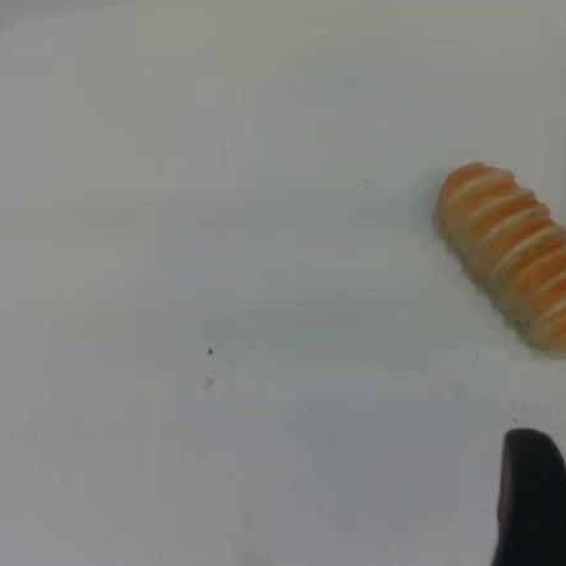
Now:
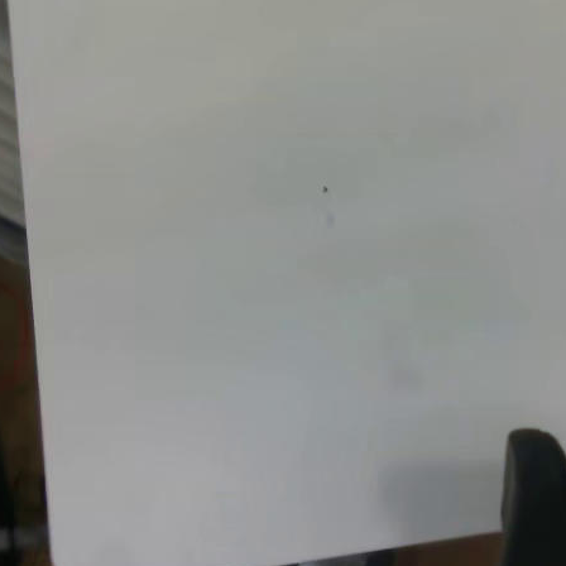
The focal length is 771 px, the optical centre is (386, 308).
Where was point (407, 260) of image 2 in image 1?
[278, 435]
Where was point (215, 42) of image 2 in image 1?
[127, 190]
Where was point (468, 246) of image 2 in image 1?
[344, 430]
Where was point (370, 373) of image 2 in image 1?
[213, 554]
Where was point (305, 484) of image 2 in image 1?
out of view
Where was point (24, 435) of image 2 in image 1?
out of view
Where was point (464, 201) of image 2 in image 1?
[348, 384]
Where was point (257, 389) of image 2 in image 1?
[75, 556]
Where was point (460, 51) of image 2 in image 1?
[367, 244]
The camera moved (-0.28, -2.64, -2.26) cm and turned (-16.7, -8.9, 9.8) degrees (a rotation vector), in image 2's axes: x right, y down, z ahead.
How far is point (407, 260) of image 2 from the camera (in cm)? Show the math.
In image 1: (278, 435)
Lens distortion: small
Corrected for the turn = (278, 435) rotated by (16.7, 8.9, -9.8) degrees = (403, 215)
Shift in y = 215 - 260 = -45 px
Pixels from centre = 215 - 308 = -93 px
Depth = (focal length * move down - pixels from centre * move ahead) / shift = (771 * (-2.64) - (-93) * (-2.26)) / (-45) = (-2035.44 - 210.18) / (-45) = -2245.62 / (-45) = 49.9 cm
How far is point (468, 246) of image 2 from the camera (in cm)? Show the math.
In image 1: (344, 430)
Lens distortion: small
Corrected for the turn = (344, 430) rotated by (16.7, 8.9, -9.8) degrees = (466, 199)
Shift in y = 199 - 246 = -47 px
Pixels from centre = 199 - 308 = -109 px
Depth = (focal length * move down - pixels from centre * move ahead) / shift = (771 * (-2.64) - (-109) * (-2.26)) / (-47) = (-2035.44 - 246.34) / (-47) = -2281.78 / (-47) = 48.5 cm
